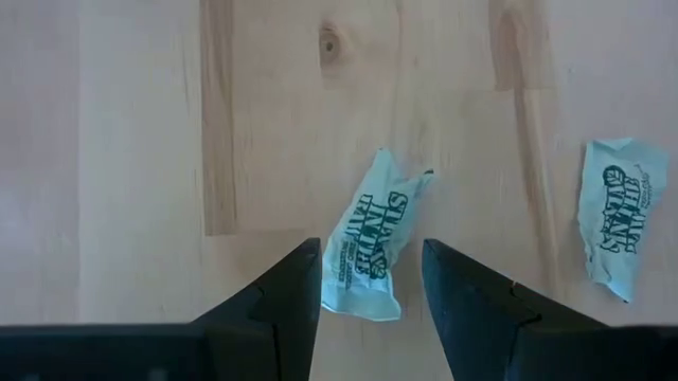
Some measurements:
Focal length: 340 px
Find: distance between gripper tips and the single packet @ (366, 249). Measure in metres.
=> 0.003
